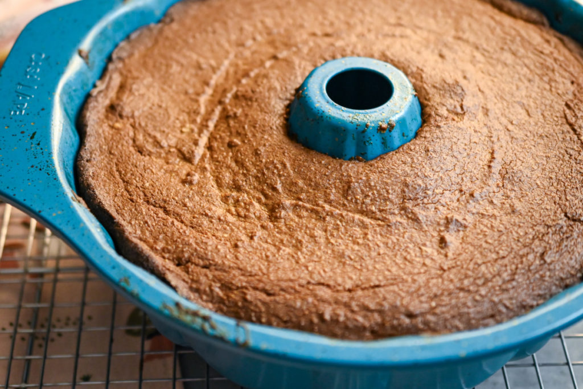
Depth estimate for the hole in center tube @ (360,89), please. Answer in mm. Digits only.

356

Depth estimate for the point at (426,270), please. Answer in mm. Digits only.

301

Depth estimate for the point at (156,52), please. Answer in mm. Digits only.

383

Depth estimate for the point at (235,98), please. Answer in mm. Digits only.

355

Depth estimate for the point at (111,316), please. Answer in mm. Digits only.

396

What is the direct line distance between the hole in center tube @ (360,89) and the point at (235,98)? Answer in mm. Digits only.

54

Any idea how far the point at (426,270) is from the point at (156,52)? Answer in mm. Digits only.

168

